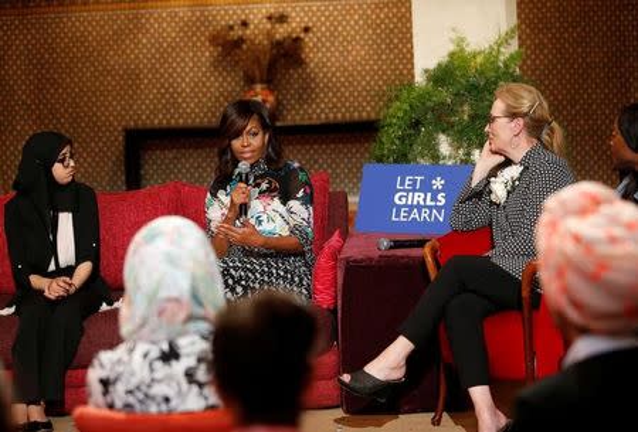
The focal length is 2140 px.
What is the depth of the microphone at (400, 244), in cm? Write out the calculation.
Edges: (377, 242), (428, 242)
Actual span across the line of sight ≈ 22.0 cm
Apparent span = 428 − 377 = 51 px
Depth = focal length × actual span / apparent span = 2140 × 22.0 / 51 = 923.1 cm
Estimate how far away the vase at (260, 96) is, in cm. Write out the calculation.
Edges: (243, 92), (276, 118)
Actual span across the line of sight ≈ 36.7 cm
Apparent span = √((276 − 243)² + (118 − 92)²) = 42 px
Depth = focal length × actual span / apparent span = 2140 × 36.7 / 42 = 1870.0 cm
